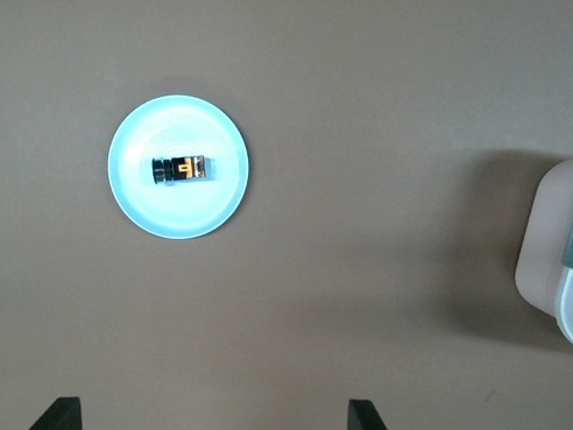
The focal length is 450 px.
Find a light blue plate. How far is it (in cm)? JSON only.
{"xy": [178, 125], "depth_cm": 59.1}
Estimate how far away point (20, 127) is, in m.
0.606
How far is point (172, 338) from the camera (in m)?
0.641
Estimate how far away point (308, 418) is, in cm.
65.1
